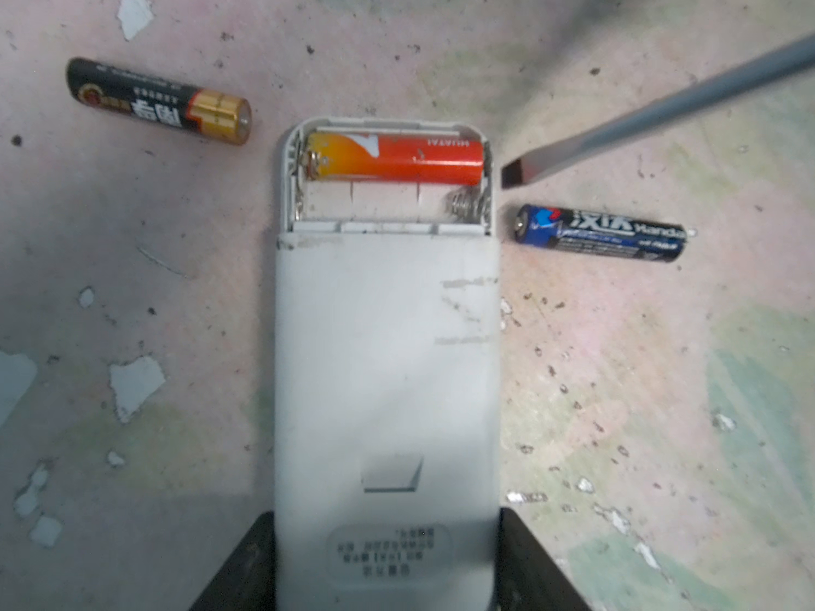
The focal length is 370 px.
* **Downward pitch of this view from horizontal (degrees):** 83°
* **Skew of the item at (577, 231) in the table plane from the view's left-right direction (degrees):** 5°
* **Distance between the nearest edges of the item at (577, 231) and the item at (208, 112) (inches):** 3 in
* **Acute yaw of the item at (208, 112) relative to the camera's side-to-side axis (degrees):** 12°
